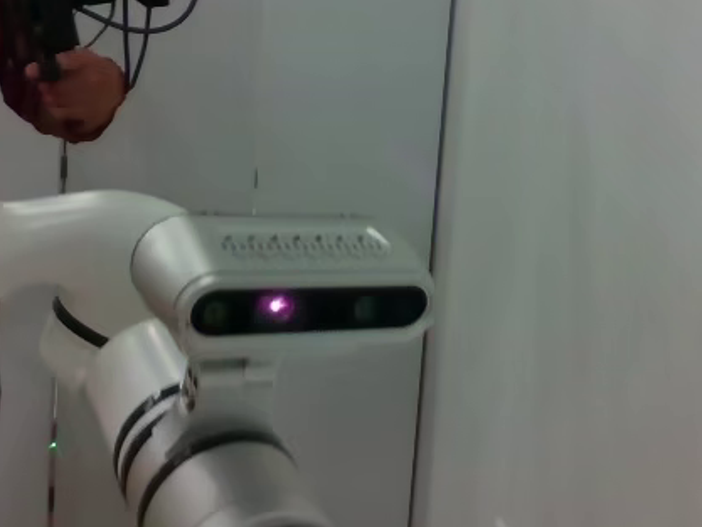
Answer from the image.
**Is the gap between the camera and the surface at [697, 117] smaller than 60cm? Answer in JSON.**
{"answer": false}

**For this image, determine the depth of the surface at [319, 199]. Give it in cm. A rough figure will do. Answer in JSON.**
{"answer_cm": 231}

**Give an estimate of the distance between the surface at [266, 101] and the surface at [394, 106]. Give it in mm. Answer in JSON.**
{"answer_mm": 285}

